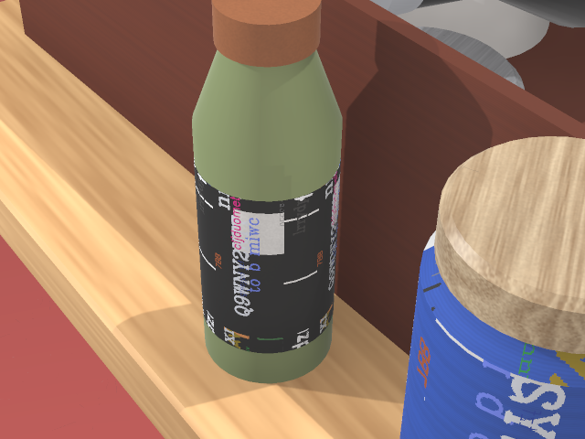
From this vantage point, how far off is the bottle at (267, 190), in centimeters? 31.3 centimeters
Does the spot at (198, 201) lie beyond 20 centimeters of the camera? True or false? true
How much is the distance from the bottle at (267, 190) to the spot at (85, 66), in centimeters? 21.0 centimeters
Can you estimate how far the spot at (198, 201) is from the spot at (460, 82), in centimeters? 8.9 centimeters
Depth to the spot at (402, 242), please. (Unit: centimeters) 35.2 centimeters
